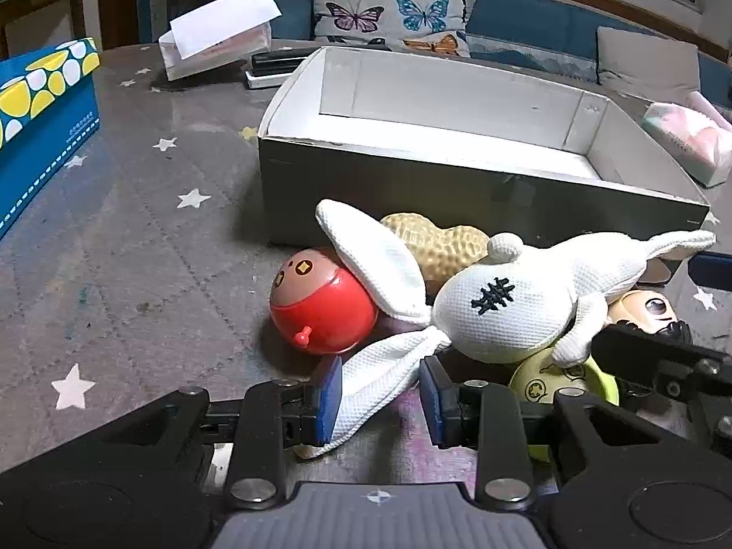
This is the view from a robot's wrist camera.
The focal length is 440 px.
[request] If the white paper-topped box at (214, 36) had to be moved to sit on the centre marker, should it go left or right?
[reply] right
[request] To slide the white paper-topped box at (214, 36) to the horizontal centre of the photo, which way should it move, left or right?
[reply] right
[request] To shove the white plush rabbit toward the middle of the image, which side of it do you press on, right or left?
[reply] right
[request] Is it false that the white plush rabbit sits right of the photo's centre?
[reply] no
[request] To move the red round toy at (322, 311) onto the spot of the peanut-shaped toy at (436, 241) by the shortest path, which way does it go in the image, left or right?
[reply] right
